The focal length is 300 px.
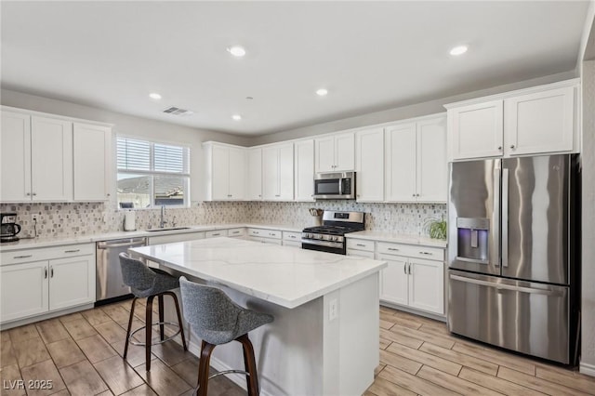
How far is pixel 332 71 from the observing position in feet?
9.84

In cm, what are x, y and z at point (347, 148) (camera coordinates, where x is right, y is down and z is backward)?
(75, -75, -449)

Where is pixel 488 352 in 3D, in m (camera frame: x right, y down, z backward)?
(1.77, 1.43, -2.74)

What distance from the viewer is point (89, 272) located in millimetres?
3746

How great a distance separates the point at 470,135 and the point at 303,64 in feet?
6.03

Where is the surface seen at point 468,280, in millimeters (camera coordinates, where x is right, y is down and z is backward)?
(1690, 815, -2932)

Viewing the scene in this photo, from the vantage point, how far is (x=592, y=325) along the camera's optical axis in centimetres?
236

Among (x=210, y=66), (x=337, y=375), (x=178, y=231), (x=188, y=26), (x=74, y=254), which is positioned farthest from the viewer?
(x=178, y=231)

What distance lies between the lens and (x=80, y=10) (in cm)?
201

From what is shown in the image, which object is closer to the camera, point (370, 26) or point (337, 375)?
point (337, 375)

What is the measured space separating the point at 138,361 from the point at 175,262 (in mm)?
1051

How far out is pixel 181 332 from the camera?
8.84ft

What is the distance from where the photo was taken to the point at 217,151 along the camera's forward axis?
554cm

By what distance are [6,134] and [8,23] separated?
174 centimetres

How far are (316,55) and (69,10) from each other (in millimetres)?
1841

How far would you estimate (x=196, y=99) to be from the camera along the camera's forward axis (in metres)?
3.87

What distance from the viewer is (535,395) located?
2129mm

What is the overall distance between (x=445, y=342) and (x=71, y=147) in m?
4.93

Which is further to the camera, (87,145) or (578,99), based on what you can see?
(87,145)

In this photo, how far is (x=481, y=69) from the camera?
2.95m

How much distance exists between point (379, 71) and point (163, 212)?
3993mm

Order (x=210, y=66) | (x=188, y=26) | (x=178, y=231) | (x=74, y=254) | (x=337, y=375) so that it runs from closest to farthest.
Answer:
(x=337, y=375)
(x=188, y=26)
(x=210, y=66)
(x=74, y=254)
(x=178, y=231)

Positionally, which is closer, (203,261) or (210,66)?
(203,261)
